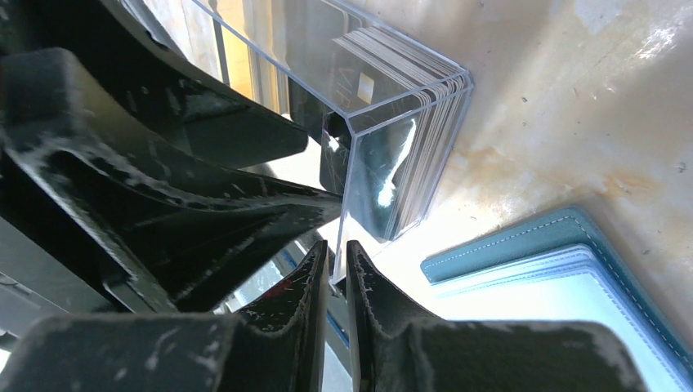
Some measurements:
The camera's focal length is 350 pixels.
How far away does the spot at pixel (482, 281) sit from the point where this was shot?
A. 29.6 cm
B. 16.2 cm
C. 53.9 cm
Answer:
B.
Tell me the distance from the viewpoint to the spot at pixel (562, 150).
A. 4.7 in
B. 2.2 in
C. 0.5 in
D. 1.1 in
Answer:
A.
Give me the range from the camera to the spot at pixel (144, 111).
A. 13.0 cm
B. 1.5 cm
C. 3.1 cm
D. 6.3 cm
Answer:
A.
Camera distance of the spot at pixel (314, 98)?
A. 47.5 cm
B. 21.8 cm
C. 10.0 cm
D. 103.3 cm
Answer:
B.
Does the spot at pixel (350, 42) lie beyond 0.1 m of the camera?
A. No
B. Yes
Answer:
B.
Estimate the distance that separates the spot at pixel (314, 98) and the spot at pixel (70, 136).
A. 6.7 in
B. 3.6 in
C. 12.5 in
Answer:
A.
